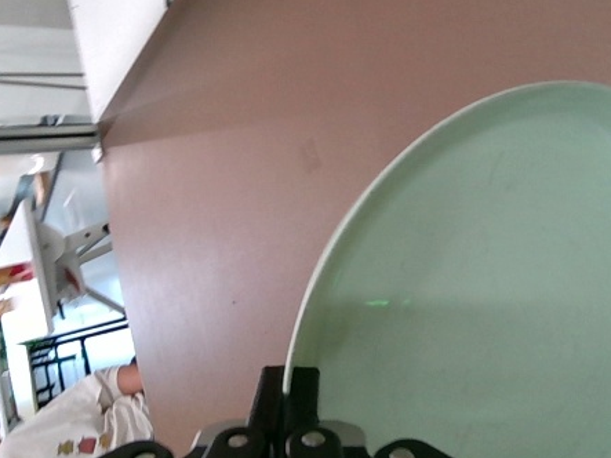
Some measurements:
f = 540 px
**Question:** Estimate depth: pixel [87, 130]. Tell me briefly.
**Answer:** About 40.5 in from the camera.

**Question:** Depth-wise, pixel [498, 355] or pixel [232, 356]: which comes first? Tell me briefly.
**Answer:** It's pixel [498, 355].

**Question:** What's the camera's distance to pixel [334, 297]? Tell me briefly.
**Answer:** Pixel [334, 297] sits about 6.1 in away.

**Question:** Farther one, pixel [477, 397] or pixel [328, 224]? Tell me briefly.
**Answer:** I'd go with pixel [328, 224].

**Question:** What's the camera's distance to pixel [484, 220]? Tell me briefly.
**Answer:** It's 6.3 in away.

**Question:** Estimate the true distance between pixel [328, 224] and pixel [477, 397]. Tell me briefly.
**Answer:** approx 12.4 in

**Question:** distance pixel [87, 130] and pixel [484, 220]
Tell me briefly.
**Answer:** About 39.7 in.

